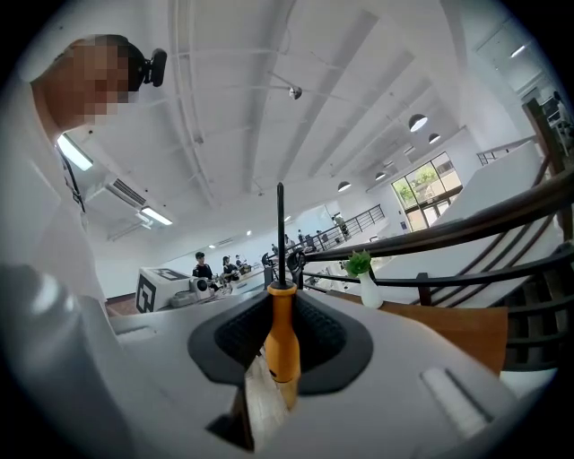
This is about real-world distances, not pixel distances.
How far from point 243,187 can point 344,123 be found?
13.575 feet

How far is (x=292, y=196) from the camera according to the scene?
5.493m

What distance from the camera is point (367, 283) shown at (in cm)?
55.8

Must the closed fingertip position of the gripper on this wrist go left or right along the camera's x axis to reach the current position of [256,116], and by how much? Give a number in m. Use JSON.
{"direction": "left", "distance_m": 0.585}

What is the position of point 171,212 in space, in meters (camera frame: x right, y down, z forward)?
(-3.761, -0.461, 3.786)

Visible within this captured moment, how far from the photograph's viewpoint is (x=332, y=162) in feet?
17.474

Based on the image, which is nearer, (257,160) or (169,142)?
(169,142)

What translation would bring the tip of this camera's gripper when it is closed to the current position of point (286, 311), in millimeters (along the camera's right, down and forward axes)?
(9, 14, -10)

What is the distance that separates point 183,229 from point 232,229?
189.4 cm

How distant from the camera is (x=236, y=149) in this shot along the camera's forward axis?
10.017ft

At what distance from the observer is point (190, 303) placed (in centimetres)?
14.7

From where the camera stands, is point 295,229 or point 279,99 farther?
point 295,229

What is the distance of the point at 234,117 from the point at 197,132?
80.4 cm

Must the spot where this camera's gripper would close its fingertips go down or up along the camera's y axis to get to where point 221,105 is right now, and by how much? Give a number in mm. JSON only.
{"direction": "up", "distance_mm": 2213}

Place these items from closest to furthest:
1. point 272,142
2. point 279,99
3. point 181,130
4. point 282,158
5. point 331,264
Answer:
1. point 181,130
2. point 279,99
3. point 272,142
4. point 282,158
5. point 331,264

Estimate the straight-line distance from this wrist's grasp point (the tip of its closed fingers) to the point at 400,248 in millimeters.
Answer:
641

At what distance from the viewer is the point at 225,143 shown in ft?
8.998

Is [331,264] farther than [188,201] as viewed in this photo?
Yes

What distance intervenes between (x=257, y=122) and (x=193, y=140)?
4.498ft

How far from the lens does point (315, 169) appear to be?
541.4 cm

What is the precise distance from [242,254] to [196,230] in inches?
76.48

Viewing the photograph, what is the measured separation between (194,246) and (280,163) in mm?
4360

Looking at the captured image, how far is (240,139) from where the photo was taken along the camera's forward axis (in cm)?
282.4

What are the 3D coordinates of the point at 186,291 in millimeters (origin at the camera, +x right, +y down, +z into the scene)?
(-140, 96, 161)

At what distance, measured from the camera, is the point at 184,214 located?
436.1 centimetres

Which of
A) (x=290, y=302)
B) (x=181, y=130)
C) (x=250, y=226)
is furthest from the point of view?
(x=250, y=226)

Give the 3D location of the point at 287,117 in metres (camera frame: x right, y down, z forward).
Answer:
(0.080, -2.634, 2.809)
